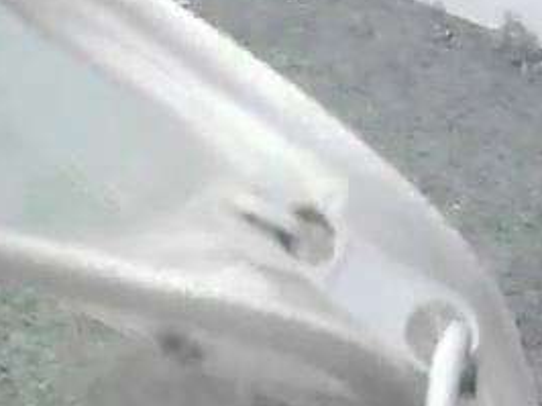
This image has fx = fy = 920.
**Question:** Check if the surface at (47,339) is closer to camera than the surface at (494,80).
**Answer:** Yes

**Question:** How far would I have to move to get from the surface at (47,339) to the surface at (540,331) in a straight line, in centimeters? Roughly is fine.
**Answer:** 17 centimetres

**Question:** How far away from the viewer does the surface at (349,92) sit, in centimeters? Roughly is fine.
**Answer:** 44 centimetres

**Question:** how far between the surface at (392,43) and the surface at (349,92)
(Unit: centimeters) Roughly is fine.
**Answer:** 5 centimetres

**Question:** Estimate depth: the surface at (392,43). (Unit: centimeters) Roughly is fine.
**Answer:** 47 centimetres

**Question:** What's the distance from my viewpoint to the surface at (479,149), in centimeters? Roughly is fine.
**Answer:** 39 centimetres

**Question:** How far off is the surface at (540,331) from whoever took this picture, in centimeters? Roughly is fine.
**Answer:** 30 centimetres

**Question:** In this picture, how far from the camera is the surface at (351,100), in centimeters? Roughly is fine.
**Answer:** 44 centimetres

